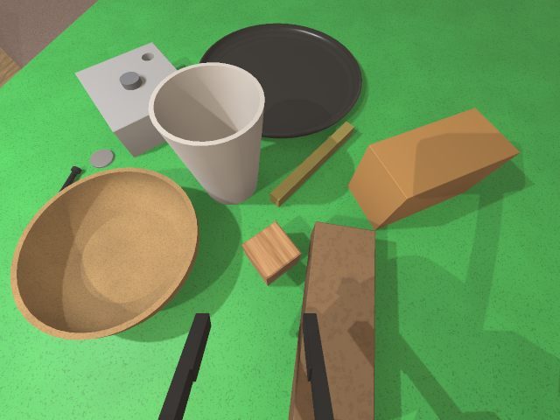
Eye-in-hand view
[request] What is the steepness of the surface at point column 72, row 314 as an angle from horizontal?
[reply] about 53°
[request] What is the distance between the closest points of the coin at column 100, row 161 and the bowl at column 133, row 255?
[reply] about 5.0 centimetres
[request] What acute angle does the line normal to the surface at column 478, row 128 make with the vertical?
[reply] about 0°
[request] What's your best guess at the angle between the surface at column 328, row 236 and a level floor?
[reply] about 0°
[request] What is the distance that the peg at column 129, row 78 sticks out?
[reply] about 0.6 centimetres
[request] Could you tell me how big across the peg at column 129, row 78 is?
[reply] about 1.8 centimetres
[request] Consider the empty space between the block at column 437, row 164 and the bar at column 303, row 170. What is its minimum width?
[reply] about 3.3 centimetres
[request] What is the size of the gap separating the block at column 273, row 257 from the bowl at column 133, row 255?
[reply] about 3.1 centimetres
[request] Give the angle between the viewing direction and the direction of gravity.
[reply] about 25°
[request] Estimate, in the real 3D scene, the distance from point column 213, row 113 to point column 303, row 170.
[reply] about 9.1 centimetres
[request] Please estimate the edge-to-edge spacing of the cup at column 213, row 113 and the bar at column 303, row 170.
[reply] about 1.6 centimetres
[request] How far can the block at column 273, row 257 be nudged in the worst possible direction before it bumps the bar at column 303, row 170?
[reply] about 2.6 centimetres
